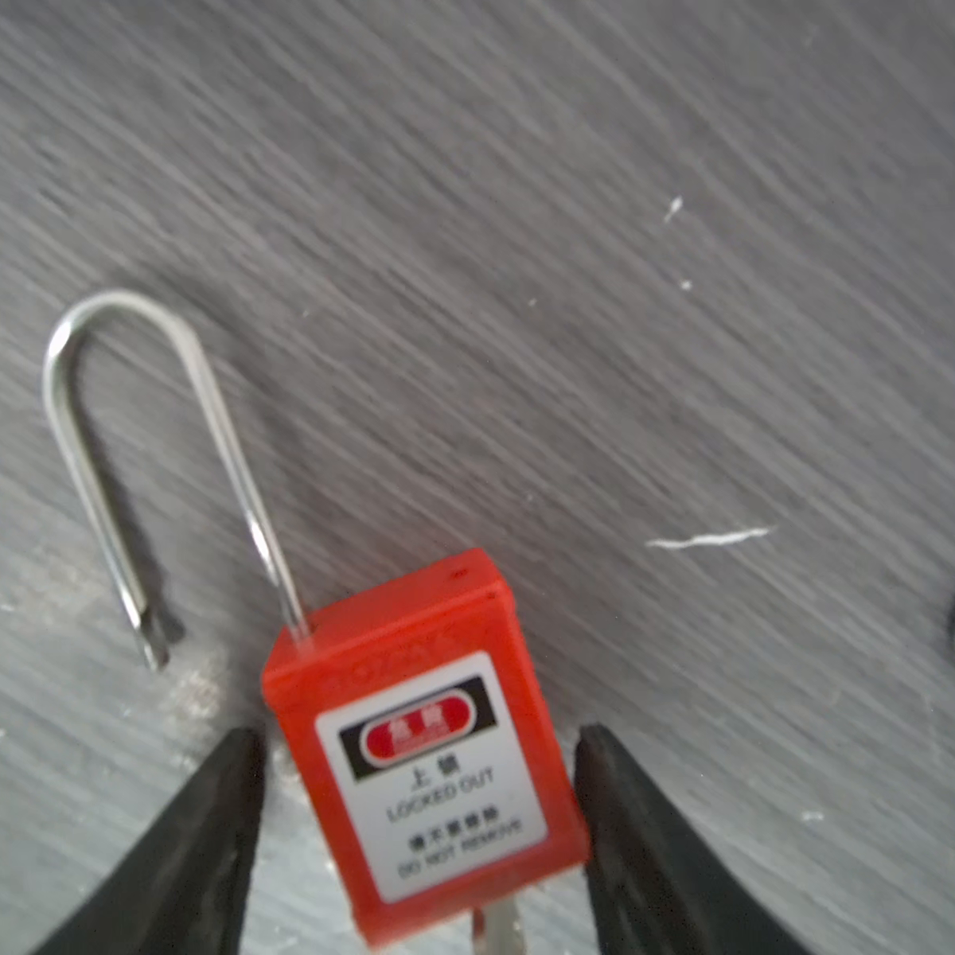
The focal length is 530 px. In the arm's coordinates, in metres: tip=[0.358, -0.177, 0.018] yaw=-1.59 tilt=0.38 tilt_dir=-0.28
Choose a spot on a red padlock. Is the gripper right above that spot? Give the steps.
Red padlock: at (405, 701)
Going straight down, the gripper lands at: (408, 764)
Offset right in the image ≈ -0.001 m
Offset up in the image ≈ 0.019 m
Image right, in the arm's axes = (cos(yaw), sin(yaw)) = (cos(-1.59), sin(-1.59)) = (-0.019, -1.000)
Image up, in the arm's axes = (-sin(yaw), cos(yaw)) = (1.000, -0.019)
Move = offset right · image right + offset up · image up = -0.001 · (-0.019, -1.000) + 0.019 · (1.000, -0.019) = (0.019, 0.001) m
Target = tip + move = (0.358, -0.177) + (0.019, 0.001) = (0.377, -0.176) m
Length of the move = √(0.019² + 0.001²) = 0.019 m
Lined up (within 0.02 m)? 0.019 < 0.02, so yes
